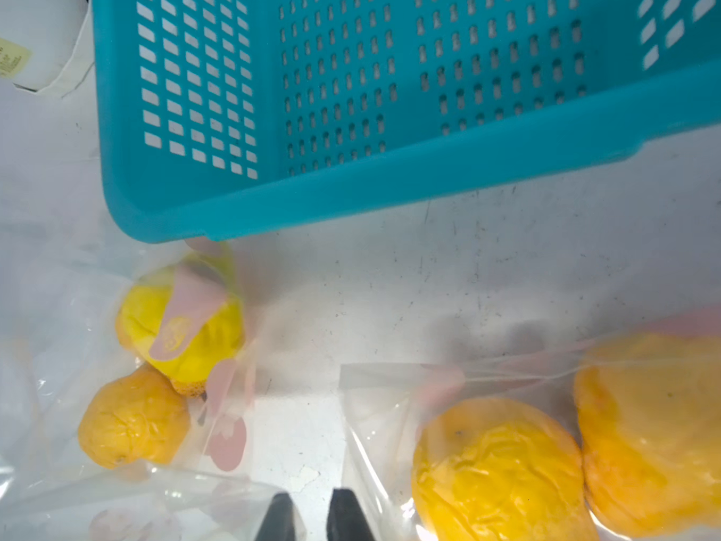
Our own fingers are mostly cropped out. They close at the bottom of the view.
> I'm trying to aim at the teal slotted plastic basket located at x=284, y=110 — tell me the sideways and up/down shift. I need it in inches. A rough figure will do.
Left by 1 inch / up by 4 inches.
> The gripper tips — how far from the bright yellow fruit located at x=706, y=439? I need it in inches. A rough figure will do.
Around 5 inches.
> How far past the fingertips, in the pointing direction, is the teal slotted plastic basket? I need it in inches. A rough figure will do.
Around 9 inches.
